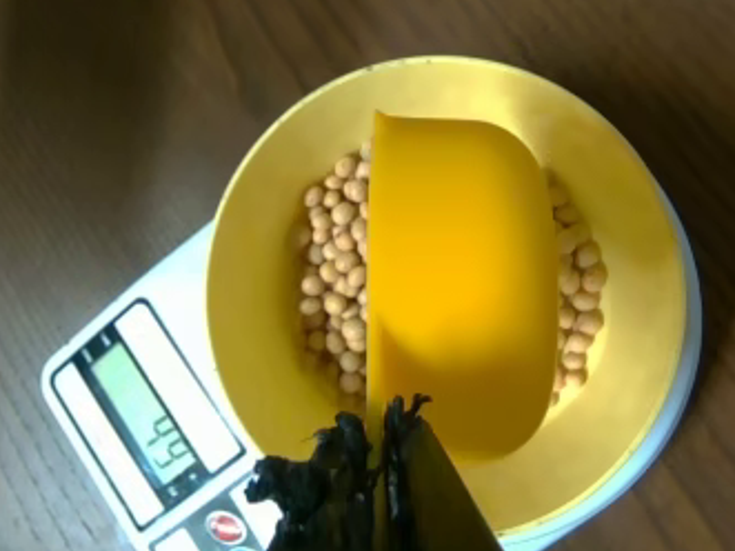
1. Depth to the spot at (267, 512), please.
The spot at (267, 512) lies at roughly 250 millimetres from the camera.
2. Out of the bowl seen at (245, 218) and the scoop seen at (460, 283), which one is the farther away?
Between the bowl seen at (245, 218) and the scoop seen at (460, 283), the more distant from the lens is the bowl.
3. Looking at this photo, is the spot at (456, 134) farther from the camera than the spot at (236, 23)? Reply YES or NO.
NO
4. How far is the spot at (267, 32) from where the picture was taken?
The camera sees the spot at (267, 32) at a depth of 274 millimetres.
